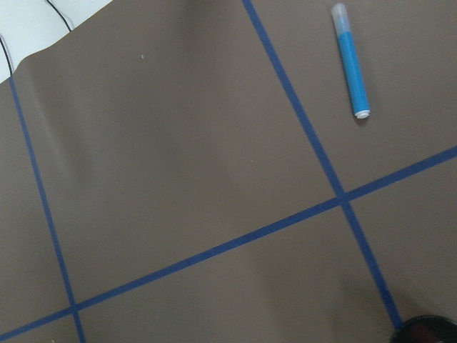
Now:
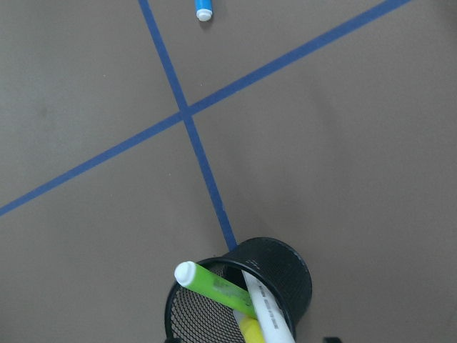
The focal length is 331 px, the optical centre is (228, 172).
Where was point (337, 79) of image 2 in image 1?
out of view
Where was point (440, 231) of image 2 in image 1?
out of view
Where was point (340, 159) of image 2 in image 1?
out of view
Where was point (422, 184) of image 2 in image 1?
out of view
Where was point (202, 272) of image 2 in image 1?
out of view
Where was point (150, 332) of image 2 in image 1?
out of view
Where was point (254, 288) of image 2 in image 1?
out of view
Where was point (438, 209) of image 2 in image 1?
out of view
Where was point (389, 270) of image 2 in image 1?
out of view
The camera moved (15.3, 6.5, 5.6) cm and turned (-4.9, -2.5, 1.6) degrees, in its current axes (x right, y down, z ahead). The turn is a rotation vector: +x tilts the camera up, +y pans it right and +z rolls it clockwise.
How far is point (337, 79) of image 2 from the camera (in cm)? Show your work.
Same point in image 1: out of view, so can't triangulate
Depth ≈ 26.3 cm
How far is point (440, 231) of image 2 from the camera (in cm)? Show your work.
Same point in image 1: out of view, so can't triangulate
Depth ≈ 23.9 cm
